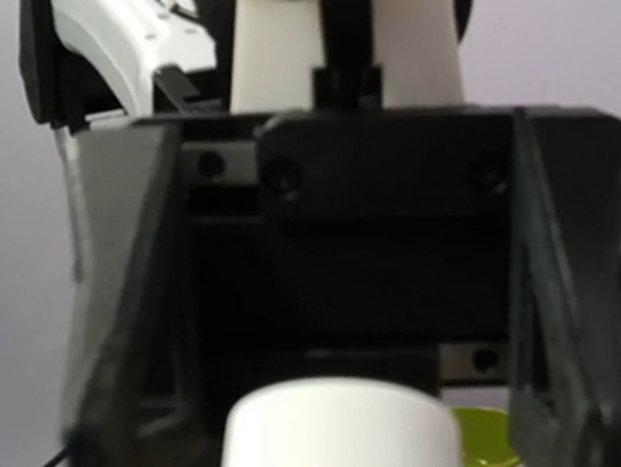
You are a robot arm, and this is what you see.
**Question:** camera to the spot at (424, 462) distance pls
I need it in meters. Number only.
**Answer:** 0.089

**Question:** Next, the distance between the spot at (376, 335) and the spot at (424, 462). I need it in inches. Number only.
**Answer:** 3.6

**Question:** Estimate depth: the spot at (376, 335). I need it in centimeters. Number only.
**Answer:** 18.0

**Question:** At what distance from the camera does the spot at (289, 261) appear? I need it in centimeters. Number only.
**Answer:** 17.7

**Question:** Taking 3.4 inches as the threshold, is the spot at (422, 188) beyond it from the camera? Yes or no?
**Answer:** yes

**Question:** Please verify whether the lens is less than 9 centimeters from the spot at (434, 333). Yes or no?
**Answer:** no

